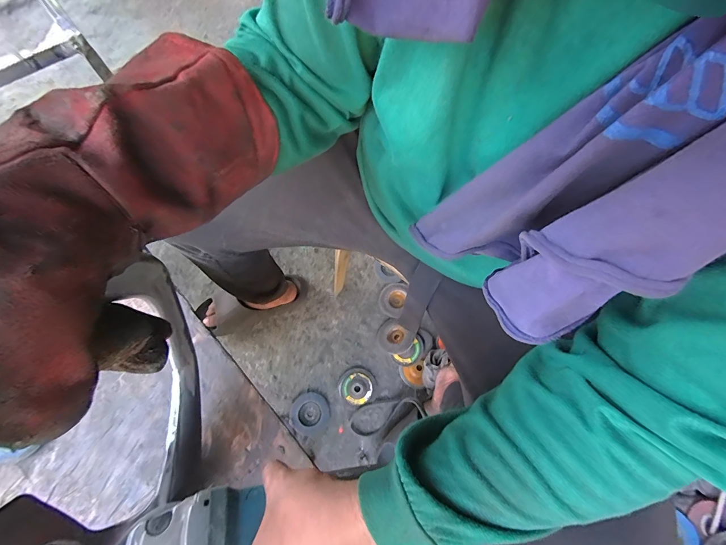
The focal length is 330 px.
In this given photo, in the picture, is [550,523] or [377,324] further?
[377,324]

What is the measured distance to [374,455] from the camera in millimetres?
774

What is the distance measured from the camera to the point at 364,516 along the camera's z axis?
231mm

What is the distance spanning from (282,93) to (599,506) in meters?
0.368

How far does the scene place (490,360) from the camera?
12.70 inches

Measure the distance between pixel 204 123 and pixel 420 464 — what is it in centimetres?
28.1

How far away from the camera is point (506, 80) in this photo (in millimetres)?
195

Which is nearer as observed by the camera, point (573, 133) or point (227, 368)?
point (573, 133)

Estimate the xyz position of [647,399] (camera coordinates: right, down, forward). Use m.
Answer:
(0.170, 0.076, 0.196)

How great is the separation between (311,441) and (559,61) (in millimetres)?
837

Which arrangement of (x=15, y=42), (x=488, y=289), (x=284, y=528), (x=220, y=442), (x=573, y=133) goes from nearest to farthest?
(x=573, y=133), (x=488, y=289), (x=284, y=528), (x=220, y=442), (x=15, y=42)

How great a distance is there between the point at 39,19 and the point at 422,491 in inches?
79.78

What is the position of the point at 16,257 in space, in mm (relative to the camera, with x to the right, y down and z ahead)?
(-128, -5, 121)

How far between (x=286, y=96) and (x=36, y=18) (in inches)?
70.56

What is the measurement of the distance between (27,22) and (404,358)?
1874 millimetres

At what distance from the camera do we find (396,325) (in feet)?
2.881

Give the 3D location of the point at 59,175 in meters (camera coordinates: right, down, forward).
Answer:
(-0.135, -0.043, 0.146)

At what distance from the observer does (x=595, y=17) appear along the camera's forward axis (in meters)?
0.154

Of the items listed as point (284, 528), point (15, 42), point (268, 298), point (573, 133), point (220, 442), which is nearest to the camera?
point (573, 133)

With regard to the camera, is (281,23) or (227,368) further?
(227,368)

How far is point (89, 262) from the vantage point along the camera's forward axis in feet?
0.460

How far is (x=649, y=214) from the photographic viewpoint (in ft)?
0.405

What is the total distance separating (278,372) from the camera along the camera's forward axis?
846 mm
